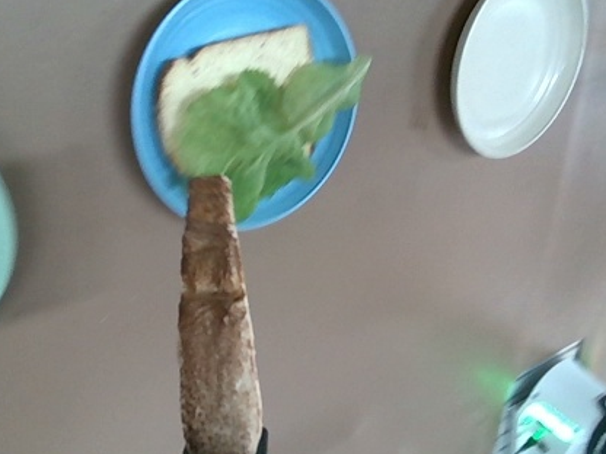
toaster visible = No
